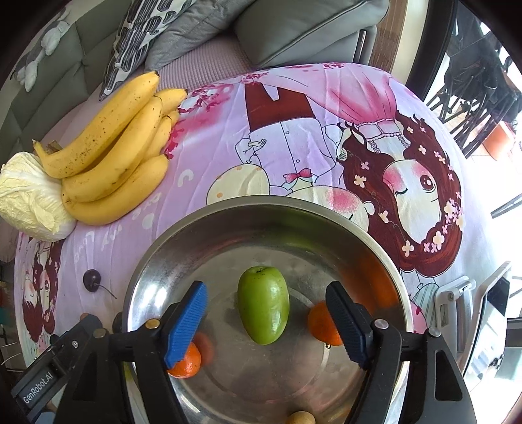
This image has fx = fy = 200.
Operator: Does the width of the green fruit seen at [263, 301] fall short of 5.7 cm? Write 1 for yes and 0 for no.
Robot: 1
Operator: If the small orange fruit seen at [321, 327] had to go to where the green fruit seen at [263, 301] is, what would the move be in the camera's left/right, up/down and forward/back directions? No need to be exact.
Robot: 4 cm to the left; 2 cm up; 0 cm forward
